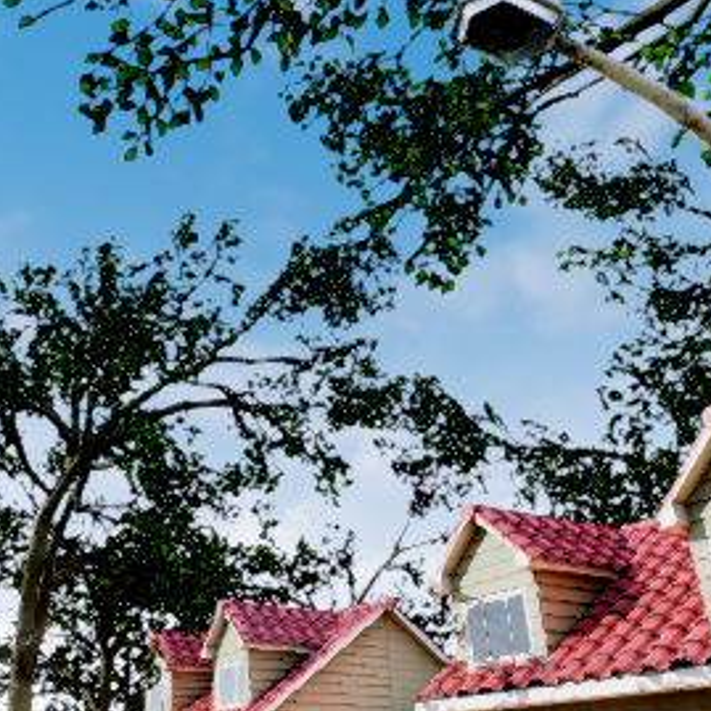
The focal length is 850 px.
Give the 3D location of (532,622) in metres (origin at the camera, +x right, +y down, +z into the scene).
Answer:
(2.74, 4.35, 14.56)

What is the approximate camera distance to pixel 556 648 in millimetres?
14320

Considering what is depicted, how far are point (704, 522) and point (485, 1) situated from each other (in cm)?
1002

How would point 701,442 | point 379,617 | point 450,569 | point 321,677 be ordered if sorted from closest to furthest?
point 701,442 < point 450,569 < point 321,677 < point 379,617

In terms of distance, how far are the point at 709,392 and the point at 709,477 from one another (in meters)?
18.1

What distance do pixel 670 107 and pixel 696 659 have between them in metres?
8.84

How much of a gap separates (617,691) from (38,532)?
28.6 metres

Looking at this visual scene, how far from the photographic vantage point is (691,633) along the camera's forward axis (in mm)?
12293

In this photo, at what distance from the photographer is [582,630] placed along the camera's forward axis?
14.4 m

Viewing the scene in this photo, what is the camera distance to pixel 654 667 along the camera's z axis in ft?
40.1

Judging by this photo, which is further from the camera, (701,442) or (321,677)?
(321,677)

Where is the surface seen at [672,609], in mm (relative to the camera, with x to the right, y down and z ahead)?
(4525, 3726, 13439)

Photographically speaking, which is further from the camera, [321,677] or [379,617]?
[379,617]

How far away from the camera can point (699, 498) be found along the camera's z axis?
12604mm

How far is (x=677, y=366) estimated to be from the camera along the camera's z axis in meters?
29.2

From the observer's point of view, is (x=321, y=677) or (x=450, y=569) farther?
(x=321, y=677)

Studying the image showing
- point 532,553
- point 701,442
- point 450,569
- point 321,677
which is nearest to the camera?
point 701,442

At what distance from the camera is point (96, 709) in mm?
40759

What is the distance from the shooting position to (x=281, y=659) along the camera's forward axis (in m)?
22.4

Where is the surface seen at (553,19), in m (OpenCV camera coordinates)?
(0.95, -1.68, 4.36)

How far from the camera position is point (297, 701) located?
2173 centimetres

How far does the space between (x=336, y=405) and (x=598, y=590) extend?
3413 cm

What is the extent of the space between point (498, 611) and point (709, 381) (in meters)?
18.4
